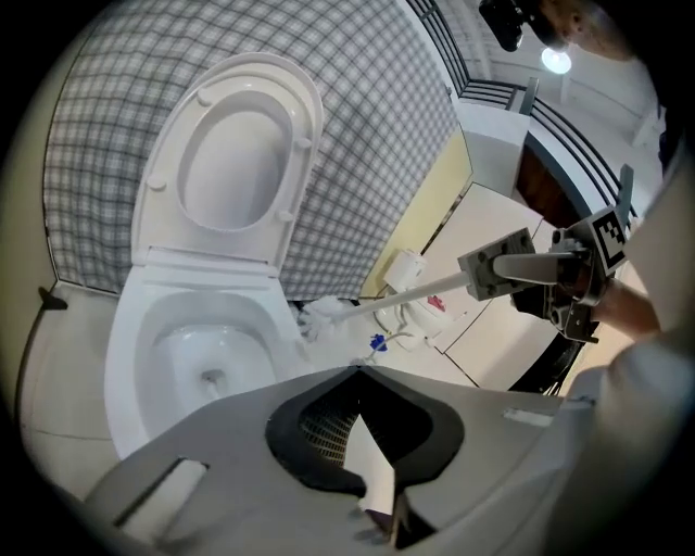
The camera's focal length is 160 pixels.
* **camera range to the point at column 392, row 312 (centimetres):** 140.6
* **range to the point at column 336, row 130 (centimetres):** 53.6
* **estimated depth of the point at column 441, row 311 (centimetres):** 108.6
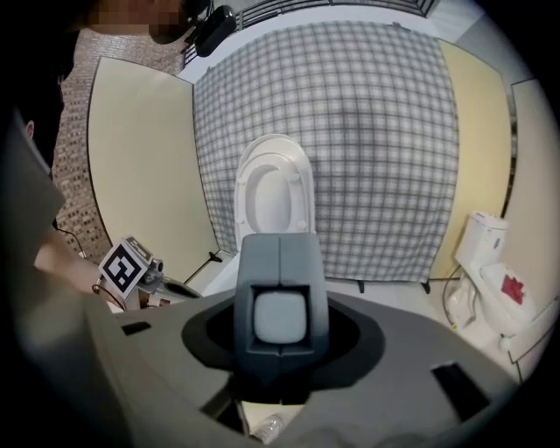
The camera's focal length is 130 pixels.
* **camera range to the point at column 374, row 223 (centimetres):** 67.7
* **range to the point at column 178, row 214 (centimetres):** 94.3
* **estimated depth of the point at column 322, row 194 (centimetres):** 72.0
